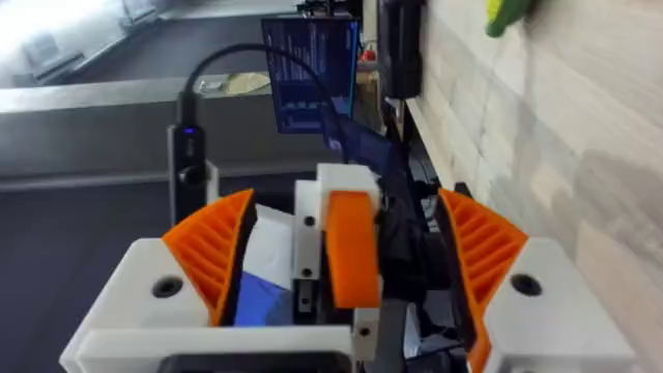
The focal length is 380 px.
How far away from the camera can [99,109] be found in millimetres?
2658

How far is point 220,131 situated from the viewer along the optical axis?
9.383ft

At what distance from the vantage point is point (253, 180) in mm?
2935

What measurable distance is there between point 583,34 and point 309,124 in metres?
1.449

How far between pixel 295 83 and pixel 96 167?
2.158 m

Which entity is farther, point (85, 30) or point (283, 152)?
point (85, 30)

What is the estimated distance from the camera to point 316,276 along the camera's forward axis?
0.894 ft

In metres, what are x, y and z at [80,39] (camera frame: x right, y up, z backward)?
(-3.010, 1.664, -4.449)

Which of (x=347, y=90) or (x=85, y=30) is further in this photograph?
(x=85, y=30)

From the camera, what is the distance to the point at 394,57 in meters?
0.656

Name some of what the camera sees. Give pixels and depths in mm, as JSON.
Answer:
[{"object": "white holder", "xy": [309, 211], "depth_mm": 263}]

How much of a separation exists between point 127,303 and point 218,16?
6.340m

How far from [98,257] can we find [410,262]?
2.662 m

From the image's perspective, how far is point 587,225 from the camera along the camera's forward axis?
0.238 metres

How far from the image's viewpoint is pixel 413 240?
0.384 m

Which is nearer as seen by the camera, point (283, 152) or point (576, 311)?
point (576, 311)

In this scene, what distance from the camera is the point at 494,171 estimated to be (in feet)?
1.232

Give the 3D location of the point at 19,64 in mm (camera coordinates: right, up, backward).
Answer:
(-3054, 1122, -3645)
